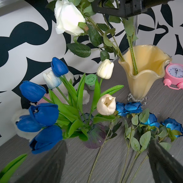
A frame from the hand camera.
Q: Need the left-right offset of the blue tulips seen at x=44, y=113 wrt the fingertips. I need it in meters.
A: Probably 0.089 meters left.
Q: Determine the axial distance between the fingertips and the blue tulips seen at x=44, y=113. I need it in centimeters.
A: Approx. 5.7 centimeters.
